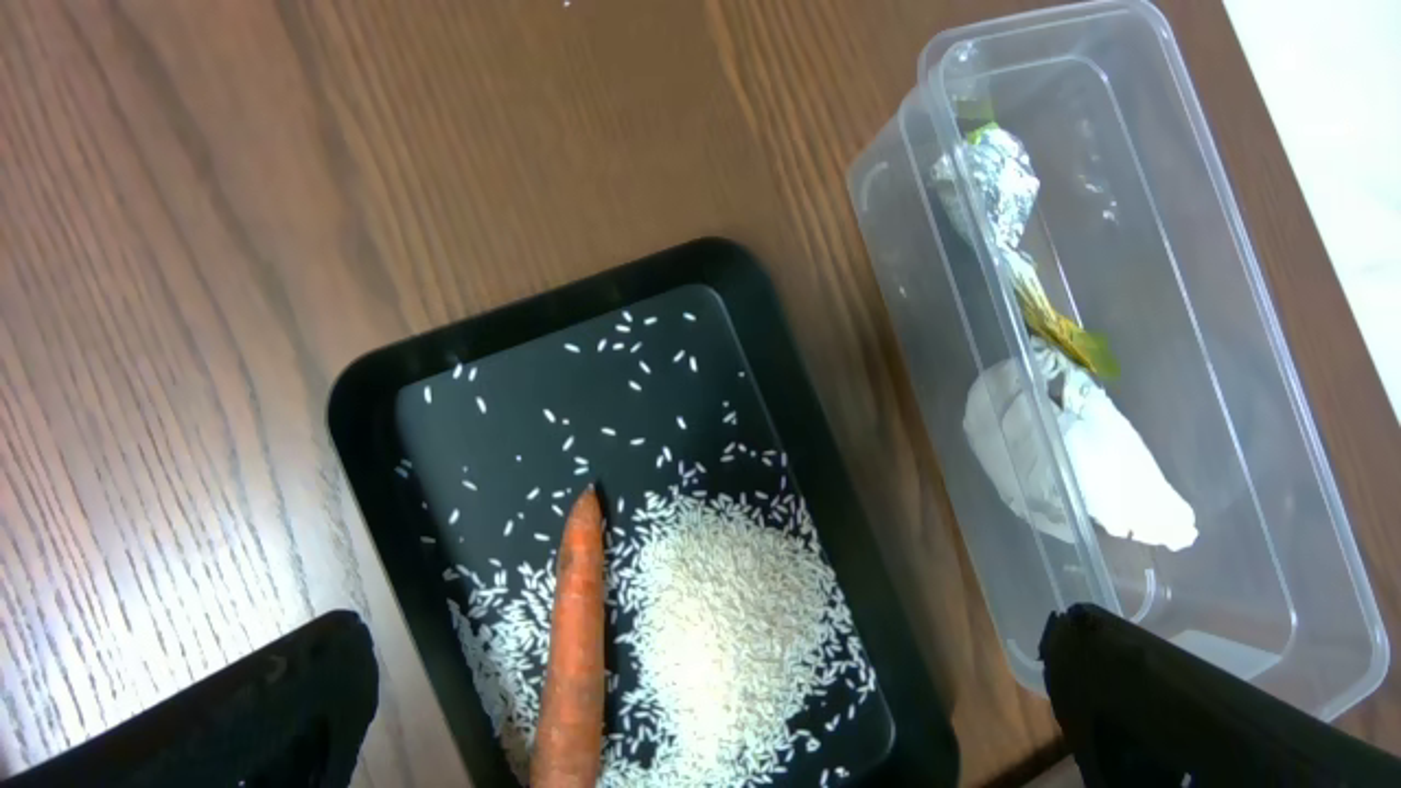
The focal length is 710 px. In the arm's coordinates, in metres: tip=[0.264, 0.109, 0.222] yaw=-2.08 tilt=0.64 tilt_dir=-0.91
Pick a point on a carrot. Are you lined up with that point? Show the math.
Carrot: at (565, 754)
Spot straight below the gripper: (558, 530)
Error right in the picture ≈ 0.004 m
Error up in the picture ≈ -0.087 m
Picture right, in the arm's axes = (cos(yaw), sin(yaw)) = (cos(-2.08), sin(-2.08)) = (-0.487, -0.873)
Picture up, in the arm's axes = (-sin(yaw), cos(yaw)) = (0.873, -0.487)
Move = error right × picture right + error up × picture up = 0.004 × (-0.487, -0.873) + (-0.087) × (0.873, -0.487) = (-0.078, 0.039) m
New position = tip + move = (0.264, 0.109) + (-0.078, 0.039) = (0.186, 0.148) m
Distance to move = √((-0.078)² + 0.039²) = 0.087 m
Lined up (within 0.02 m)? 0.087 ≥ 0.02, so no
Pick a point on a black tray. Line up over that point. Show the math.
Black tray: at (484, 441)
Spot straight below the gripper: (558, 530)
Error right in the picture ≈ -0.032 m
Error up in the picture ≈ 0.038 m
Picture right, in the arm's axes = (cos(yaw), sin(yaw)) = (cos(-2.08), sin(-2.08)) = (-0.487, -0.873)
Picture up, in the arm's axes = (-sin(yaw), cos(yaw)) = (0.873, -0.487)
Move = error right × picture right + error up × picture up = -0.032 × (-0.487, -0.873) + 0.038 × (0.873, -0.487) = (0.049, 0.009) m
New position = tip + move = (0.264, 0.109) + (0.049, 0.009) = (0.313, 0.118) m
Distance to move = √(0.049² + 0.009²) = 0.050 m
Lined up already (within 0.02 m)? 0.050 ≥ 0.02, so no
